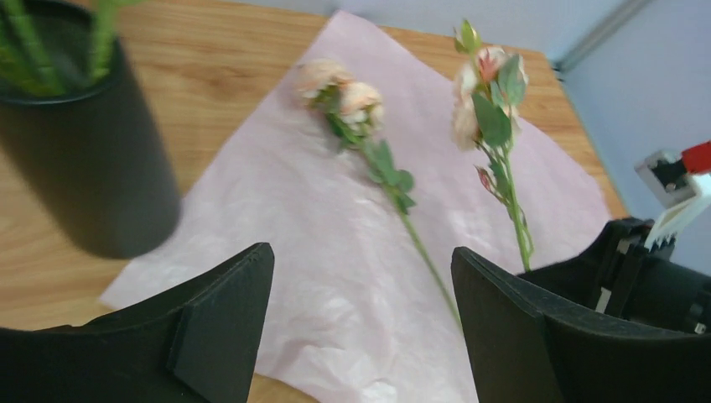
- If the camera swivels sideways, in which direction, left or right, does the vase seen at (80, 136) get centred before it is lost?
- Left
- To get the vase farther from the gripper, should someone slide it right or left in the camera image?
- Left
